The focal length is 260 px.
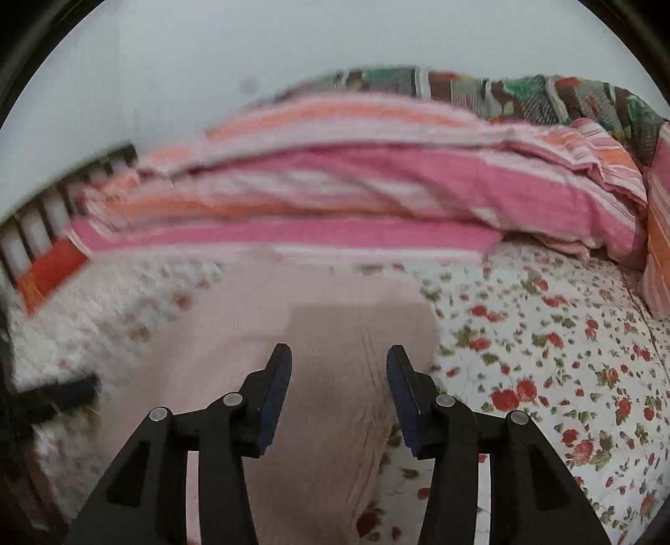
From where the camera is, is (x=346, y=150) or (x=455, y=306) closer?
(x=455, y=306)

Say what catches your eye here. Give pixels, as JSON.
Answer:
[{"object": "slatted headboard", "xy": [41, 218]}]

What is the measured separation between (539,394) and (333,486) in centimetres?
16.3

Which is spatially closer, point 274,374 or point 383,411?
point 274,374

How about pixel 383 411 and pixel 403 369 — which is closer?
pixel 403 369

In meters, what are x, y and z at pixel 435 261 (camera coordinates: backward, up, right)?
(-0.306, 0.030, 0.119)

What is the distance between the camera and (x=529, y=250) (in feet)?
1.009

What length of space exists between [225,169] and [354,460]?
1.480 feet

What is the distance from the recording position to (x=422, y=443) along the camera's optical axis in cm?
6.5

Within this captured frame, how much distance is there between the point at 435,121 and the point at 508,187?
138mm

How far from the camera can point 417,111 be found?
0.311 metres

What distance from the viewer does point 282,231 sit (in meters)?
0.394

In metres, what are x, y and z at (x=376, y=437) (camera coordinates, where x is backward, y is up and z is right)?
(-0.145, -0.097, 0.023)

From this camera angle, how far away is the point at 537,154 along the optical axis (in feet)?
0.808

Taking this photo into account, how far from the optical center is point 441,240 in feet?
1.056

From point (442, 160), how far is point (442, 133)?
0.134ft

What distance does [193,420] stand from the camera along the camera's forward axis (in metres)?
0.070

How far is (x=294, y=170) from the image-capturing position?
1.154 feet
